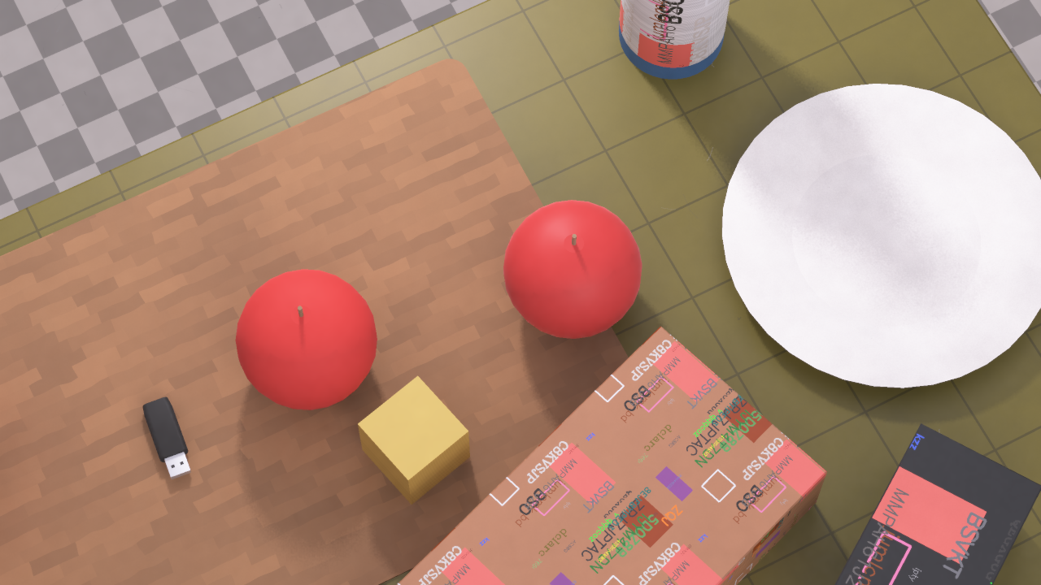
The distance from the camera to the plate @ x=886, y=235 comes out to 1.45 metres.
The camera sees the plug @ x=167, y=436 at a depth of 1.40 metres.
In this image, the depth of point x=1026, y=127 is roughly 1.49 metres.
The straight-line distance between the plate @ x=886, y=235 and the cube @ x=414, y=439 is 0.31 metres.
